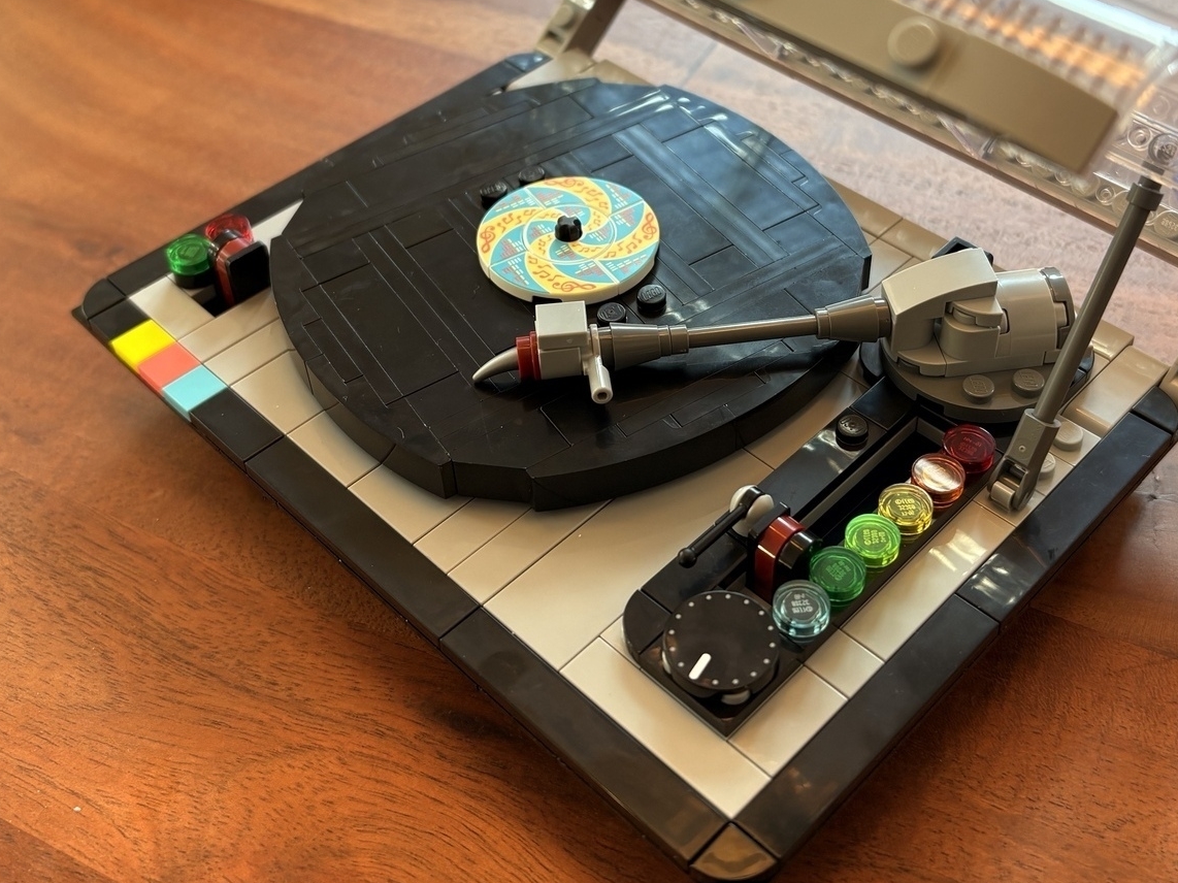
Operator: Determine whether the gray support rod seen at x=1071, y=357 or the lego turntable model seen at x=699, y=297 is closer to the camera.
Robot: The gray support rod.
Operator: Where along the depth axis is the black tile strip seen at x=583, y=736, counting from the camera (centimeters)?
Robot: 26.6 cm.
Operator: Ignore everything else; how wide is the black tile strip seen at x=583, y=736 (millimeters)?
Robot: 8 mm.
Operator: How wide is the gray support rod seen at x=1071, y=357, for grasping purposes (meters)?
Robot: 0.003 m.
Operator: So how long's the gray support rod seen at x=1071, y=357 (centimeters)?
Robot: 5.2 cm.
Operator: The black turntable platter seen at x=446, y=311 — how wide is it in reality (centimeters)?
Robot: 9.6 cm.
